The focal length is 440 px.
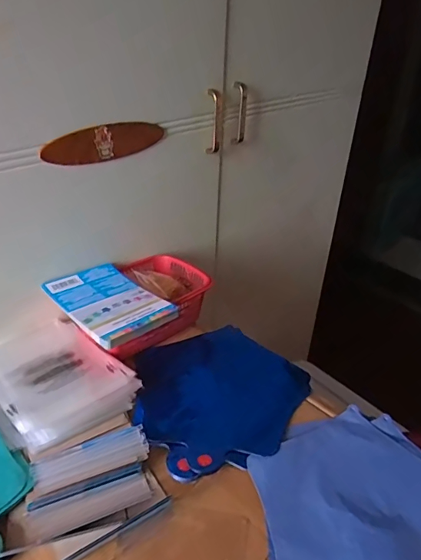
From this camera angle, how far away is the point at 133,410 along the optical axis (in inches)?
22.29

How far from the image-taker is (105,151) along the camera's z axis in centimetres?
63.1

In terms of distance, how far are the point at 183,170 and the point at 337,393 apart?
772 millimetres

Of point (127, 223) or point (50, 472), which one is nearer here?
point (50, 472)

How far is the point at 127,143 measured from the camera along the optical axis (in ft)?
2.159

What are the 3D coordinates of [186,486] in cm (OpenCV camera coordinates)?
(-2.7, 22.8, 48.3)

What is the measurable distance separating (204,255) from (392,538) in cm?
57.5

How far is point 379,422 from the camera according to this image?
56.6 centimetres

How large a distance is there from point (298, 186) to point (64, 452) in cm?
103.7

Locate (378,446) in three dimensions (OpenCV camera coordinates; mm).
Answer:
(205, 203, 537)

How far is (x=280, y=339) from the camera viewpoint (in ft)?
5.125

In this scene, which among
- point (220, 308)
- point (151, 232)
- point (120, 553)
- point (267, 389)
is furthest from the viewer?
point (220, 308)

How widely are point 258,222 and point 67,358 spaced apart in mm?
939

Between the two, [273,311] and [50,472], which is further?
[273,311]

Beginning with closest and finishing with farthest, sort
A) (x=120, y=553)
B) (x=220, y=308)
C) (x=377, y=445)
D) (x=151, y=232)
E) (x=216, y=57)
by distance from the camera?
(x=120, y=553) → (x=377, y=445) → (x=216, y=57) → (x=151, y=232) → (x=220, y=308)

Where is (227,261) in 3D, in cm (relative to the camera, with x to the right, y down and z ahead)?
(6.0, -6.3, 152.5)

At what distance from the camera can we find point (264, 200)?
4.571 feet

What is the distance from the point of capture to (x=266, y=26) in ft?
4.053

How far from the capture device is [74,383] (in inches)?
22.36

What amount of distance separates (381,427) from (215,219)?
1.592 feet

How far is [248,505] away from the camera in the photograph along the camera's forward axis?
18.27 inches

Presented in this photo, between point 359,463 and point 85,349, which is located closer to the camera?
point 359,463

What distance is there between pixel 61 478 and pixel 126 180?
446 millimetres
